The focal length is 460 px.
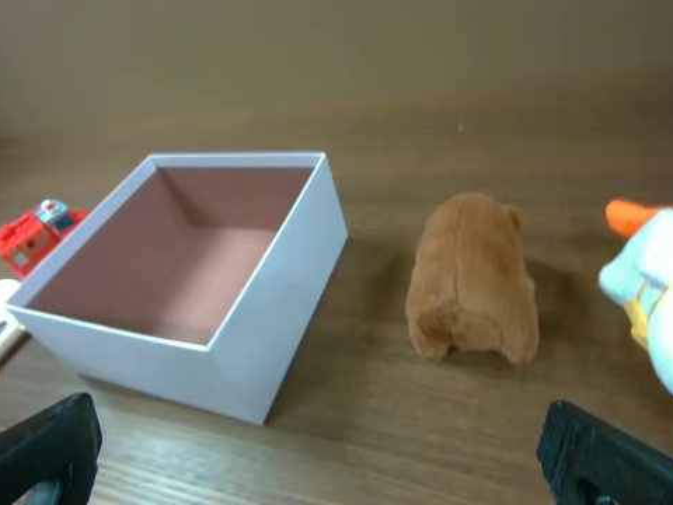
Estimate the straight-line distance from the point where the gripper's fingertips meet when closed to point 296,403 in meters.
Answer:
0.23

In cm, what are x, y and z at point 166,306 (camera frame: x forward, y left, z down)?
(40.9, 15.5, 4.9)

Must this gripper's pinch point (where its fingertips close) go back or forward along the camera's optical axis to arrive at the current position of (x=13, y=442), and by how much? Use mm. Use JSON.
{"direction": "back", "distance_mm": 27}

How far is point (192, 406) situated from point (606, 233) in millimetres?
343

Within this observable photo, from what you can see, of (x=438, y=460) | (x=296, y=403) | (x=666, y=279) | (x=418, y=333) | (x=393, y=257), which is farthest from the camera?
(x=393, y=257)

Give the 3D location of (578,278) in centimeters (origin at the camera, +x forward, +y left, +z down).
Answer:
(33.6, -17.7, 1.9)

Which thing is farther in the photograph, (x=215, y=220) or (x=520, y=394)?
(x=215, y=220)

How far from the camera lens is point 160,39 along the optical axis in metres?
0.64

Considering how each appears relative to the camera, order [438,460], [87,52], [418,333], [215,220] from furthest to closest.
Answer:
[87,52] > [215,220] > [418,333] > [438,460]

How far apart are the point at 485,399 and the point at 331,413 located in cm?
9.9

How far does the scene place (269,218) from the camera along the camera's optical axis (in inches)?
17.30

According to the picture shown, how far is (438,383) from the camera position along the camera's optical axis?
30.2 centimetres

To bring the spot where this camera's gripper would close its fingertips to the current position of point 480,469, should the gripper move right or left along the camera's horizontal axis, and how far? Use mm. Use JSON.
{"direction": "right", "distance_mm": 83}

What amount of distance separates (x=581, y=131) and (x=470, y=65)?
6.56 inches

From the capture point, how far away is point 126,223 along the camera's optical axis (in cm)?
40.8

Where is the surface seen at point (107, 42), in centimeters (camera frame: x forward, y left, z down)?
(66.2, 34.0, -31.1)

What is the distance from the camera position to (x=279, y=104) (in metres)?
0.67

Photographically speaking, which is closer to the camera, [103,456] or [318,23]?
[103,456]

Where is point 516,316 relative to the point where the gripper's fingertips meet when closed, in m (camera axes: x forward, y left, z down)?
(0.175, -0.108, 0.003)

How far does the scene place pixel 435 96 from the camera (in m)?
0.58

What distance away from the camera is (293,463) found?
284 mm

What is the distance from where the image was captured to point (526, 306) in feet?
0.90

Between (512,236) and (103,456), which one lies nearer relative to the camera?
(512,236)

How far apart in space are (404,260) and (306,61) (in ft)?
1.17

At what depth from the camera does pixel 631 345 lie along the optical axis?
291 mm

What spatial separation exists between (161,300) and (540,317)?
0.32m

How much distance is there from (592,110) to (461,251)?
324 millimetres
